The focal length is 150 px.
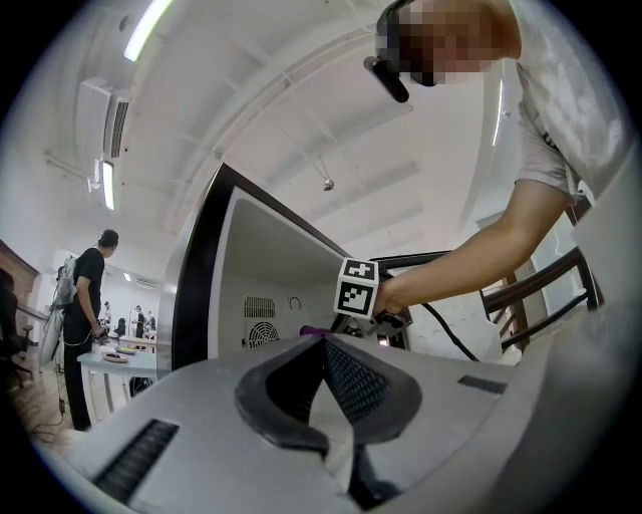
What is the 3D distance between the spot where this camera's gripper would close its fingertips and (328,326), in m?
0.34

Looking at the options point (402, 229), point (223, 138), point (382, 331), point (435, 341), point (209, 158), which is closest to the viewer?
point (382, 331)

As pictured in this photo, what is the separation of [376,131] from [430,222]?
9.636ft

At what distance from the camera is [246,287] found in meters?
0.33

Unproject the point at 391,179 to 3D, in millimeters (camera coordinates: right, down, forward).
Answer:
(1516, -1677, 2918)

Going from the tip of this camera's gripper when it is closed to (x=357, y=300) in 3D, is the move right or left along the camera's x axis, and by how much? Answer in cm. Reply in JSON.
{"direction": "right", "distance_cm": 4.9}

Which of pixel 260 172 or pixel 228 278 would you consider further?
pixel 260 172

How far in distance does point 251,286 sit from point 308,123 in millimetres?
2655

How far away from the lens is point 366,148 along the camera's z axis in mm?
2336

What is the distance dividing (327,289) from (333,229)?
378.2cm

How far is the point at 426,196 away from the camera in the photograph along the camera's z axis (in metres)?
3.05

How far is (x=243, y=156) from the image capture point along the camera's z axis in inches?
85.96

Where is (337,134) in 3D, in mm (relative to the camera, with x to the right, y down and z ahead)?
(258, -2034, 2110)

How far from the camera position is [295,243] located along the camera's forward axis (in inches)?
9.35

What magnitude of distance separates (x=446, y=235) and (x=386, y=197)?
201.1 centimetres

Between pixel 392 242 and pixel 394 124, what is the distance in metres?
3.39

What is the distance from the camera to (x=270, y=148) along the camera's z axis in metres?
2.17

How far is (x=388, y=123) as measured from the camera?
192.8 cm

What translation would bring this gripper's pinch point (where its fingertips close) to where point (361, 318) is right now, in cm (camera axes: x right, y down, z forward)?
(5.8, 5.2, 12.9)

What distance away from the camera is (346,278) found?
0.23m

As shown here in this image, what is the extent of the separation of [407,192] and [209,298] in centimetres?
400.2

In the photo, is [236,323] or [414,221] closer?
[236,323]

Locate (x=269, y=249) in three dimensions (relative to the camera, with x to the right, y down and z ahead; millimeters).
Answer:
(-86, -11, 240)

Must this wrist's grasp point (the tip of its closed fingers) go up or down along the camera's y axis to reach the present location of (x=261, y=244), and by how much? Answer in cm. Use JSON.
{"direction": "up", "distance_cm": 7.1}

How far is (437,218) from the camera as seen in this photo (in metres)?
3.38

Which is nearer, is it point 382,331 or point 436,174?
point 382,331

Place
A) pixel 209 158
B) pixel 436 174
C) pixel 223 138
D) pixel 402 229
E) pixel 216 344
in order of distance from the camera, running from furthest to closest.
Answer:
pixel 402 229 → pixel 436 174 → pixel 209 158 → pixel 223 138 → pixel 216 344
